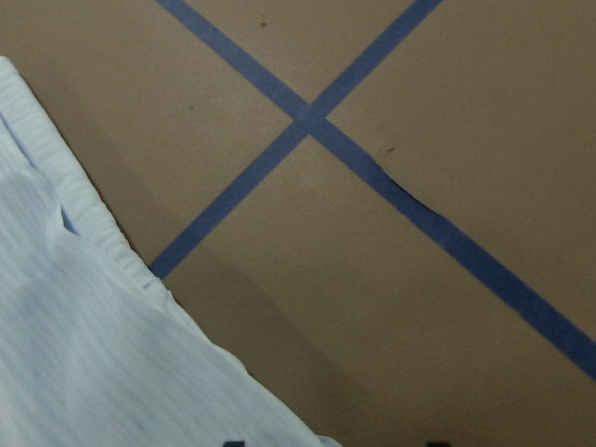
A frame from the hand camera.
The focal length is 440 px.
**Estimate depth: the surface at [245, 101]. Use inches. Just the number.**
8.2

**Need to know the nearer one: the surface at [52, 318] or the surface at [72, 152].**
surface at [52, 318]

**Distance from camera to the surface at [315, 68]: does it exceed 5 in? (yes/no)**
yes

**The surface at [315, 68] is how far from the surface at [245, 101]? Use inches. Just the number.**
1.4

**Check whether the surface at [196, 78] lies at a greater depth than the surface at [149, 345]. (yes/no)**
yes

